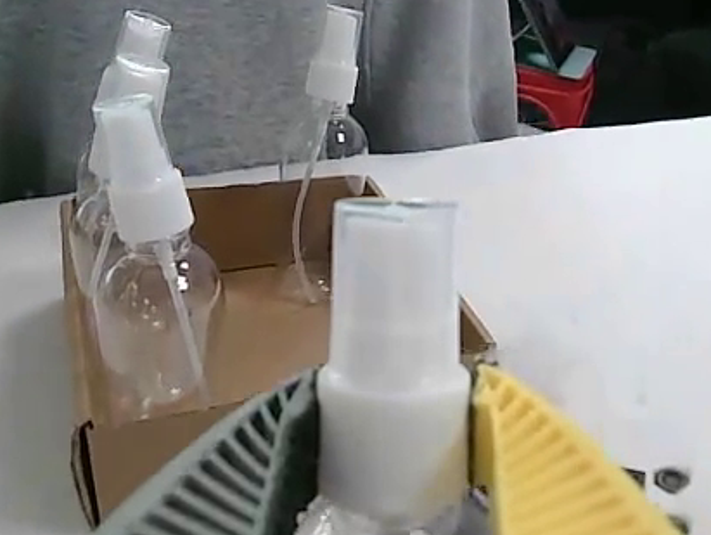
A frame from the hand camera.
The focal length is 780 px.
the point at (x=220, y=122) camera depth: 0.514 metres
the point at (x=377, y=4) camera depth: 0.541 metres
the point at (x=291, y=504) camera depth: 0.103 metres
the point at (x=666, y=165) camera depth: 0.604 metres
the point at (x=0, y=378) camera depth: 0.355 metres
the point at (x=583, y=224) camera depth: 0.524 metres
